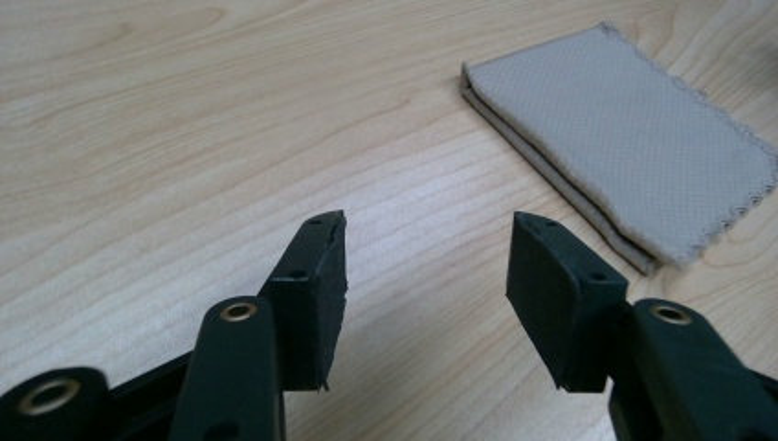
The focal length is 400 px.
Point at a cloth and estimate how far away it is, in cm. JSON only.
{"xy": [663, 169], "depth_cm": 18.0}
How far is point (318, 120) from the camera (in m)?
0.166
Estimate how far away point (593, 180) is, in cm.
16.6
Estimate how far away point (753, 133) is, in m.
0.208
